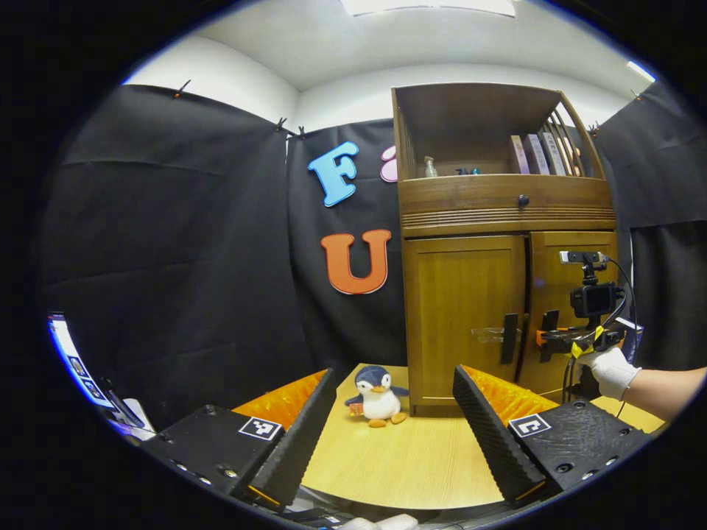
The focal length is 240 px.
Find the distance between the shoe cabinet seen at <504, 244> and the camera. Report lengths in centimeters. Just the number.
42.1
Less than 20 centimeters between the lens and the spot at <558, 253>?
no
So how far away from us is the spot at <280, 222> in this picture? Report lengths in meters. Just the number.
1.013
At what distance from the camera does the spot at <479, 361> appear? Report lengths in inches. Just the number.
18.2
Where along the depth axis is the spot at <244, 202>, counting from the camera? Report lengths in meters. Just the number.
0.855
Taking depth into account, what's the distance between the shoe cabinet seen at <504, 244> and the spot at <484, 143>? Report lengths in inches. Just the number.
24.6
